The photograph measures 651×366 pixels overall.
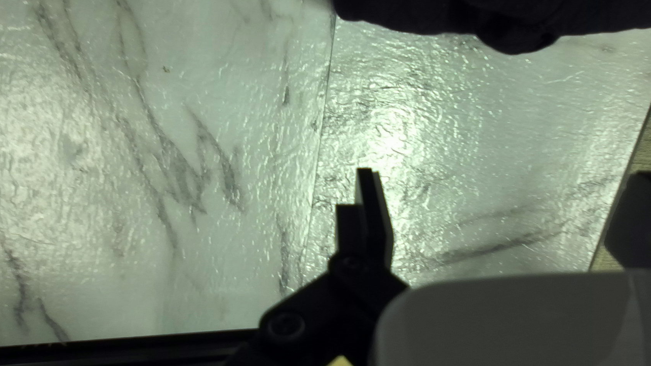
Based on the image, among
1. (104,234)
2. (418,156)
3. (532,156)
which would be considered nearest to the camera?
(104,234)

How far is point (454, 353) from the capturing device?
0.064 m

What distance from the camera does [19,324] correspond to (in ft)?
0.976

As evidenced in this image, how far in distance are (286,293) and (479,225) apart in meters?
0.186

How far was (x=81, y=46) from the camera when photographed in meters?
0.252

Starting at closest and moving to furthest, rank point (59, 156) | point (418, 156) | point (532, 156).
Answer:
point (59, 156) < point (418, 156) < point (532, 156)

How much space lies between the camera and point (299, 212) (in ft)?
1.085

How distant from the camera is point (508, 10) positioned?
0.217 meters

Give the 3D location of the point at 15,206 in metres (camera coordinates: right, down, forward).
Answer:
(-0.205, 0.016, 0.272)

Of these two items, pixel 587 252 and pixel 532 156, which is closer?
pixel 532 156

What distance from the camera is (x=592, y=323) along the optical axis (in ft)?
0.221

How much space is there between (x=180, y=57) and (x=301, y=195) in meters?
0.131

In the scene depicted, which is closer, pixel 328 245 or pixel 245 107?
pixel 245 107

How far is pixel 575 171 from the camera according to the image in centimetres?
39.1

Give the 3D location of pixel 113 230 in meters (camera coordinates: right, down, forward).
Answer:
(-0.151, 0.034, 0.294)

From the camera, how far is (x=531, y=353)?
2.47 inches

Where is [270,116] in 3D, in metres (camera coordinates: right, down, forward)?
(-0.040, -0.047, 0.299)

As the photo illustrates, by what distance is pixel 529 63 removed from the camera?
33.9cm

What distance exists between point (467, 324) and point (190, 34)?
25.6 centimetres

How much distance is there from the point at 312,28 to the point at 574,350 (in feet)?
0.862

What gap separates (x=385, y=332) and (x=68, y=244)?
0.953 feet

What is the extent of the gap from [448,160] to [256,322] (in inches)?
8.40

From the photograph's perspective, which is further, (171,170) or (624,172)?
(624,172)
